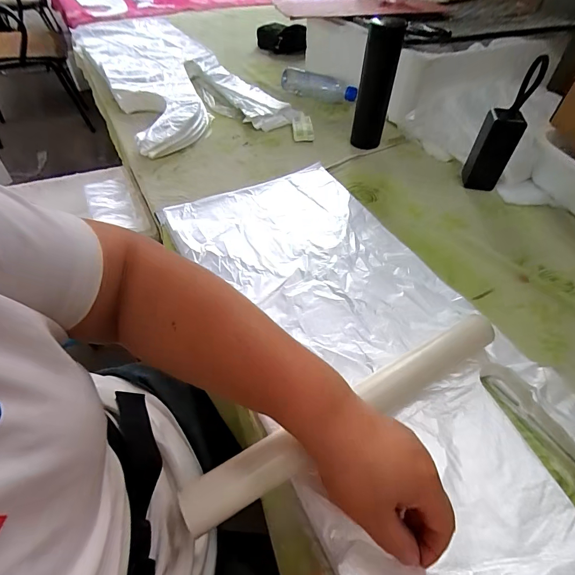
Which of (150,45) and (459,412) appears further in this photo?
(150,45)

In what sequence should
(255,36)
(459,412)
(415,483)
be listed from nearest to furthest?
(415,483) < (459,412) < (255,36)

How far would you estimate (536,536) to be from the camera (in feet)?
0.996

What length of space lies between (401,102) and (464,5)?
387mm

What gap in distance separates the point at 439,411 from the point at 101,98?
112.9 centimetres

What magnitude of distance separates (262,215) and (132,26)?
1.079m

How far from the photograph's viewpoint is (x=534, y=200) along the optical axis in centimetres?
66.2

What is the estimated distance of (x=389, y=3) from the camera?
1.022 meters

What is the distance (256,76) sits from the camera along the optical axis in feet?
3.541

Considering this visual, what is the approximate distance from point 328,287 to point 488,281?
9.73 inches

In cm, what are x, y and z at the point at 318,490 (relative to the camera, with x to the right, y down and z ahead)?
(2.8, 17.8, 31.3)

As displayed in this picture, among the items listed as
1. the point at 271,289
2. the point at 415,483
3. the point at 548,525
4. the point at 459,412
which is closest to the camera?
the point at 415,483

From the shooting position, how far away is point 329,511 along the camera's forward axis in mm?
304

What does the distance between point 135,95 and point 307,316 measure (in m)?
0.742

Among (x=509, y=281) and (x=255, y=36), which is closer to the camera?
(x=509, y=281)

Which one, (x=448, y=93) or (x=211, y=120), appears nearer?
(x=448, y=93)

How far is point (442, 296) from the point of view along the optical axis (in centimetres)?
47.7

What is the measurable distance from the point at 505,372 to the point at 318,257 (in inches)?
10.74

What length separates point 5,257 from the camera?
20.8cm

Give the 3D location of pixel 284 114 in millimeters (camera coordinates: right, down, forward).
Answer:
(-8, -393, 813)

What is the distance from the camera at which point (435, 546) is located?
26.2 centimetres

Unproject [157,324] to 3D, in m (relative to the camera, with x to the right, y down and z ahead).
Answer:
(-0.100, 0.028, 0.274)

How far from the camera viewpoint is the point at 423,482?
0.248 meters
